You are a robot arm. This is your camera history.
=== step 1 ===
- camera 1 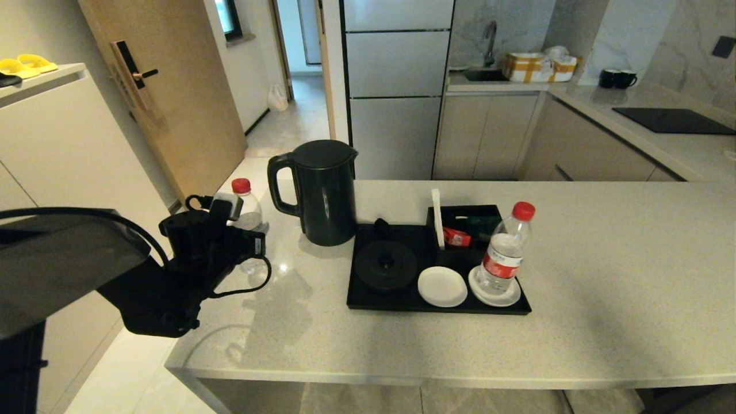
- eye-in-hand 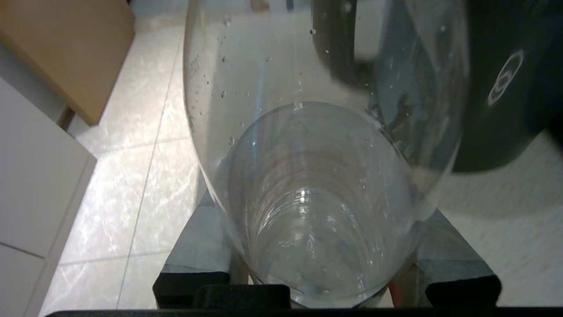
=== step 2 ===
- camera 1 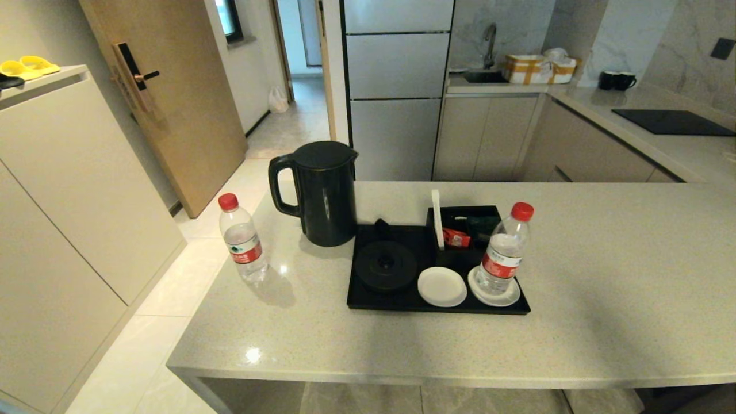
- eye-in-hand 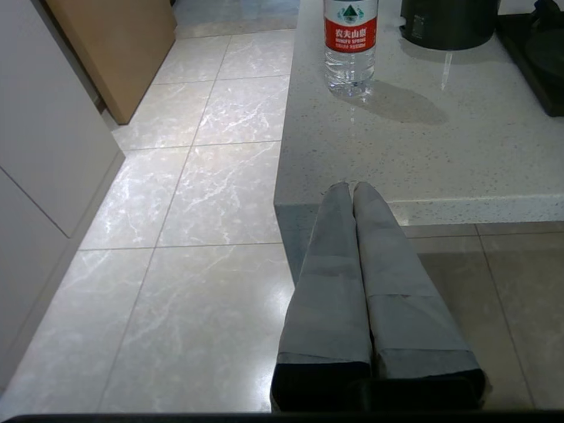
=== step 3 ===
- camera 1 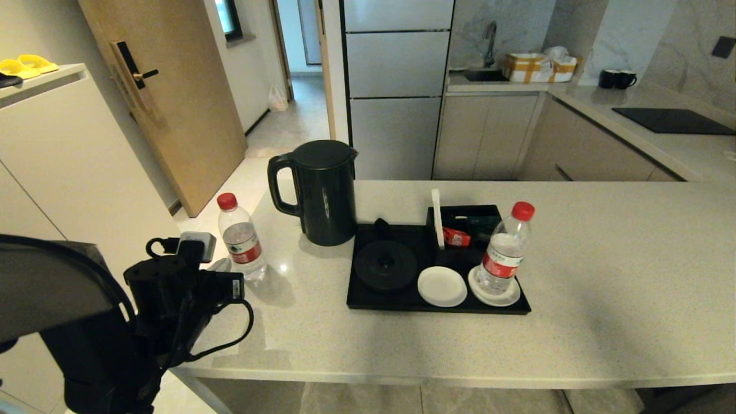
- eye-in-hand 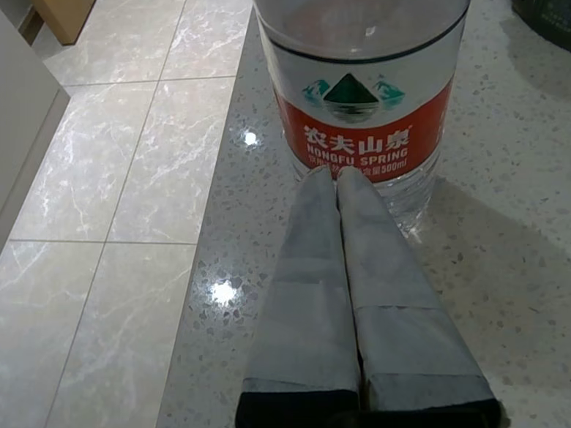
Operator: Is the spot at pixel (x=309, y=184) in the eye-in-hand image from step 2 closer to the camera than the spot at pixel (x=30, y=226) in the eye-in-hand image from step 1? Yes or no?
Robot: yes
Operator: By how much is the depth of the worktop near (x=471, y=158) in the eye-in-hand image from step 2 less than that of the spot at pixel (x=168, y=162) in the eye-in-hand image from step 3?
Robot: 1.02 m
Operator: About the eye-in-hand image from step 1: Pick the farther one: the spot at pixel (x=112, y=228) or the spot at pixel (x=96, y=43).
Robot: the spot at pixel (x=96, y=43)
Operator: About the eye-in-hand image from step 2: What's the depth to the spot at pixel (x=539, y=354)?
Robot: 1.01 m
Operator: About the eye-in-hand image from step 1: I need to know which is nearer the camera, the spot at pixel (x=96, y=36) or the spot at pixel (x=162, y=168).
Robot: the spot at pixel (x=162, y=168)
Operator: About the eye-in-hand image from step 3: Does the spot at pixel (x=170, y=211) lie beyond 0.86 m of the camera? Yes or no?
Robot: yes
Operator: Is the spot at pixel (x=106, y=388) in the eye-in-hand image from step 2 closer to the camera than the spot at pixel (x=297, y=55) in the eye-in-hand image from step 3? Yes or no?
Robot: no
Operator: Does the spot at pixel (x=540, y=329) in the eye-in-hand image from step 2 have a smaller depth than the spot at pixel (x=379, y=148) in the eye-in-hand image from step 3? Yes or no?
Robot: no
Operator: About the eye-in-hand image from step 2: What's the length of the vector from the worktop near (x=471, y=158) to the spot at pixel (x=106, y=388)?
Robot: 1.21 m
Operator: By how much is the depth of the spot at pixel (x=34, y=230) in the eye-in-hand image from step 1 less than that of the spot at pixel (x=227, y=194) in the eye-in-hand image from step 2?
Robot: 0.54 m
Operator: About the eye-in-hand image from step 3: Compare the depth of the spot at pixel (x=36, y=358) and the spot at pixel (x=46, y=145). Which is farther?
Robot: the spot at pixel (x=46, y=145)
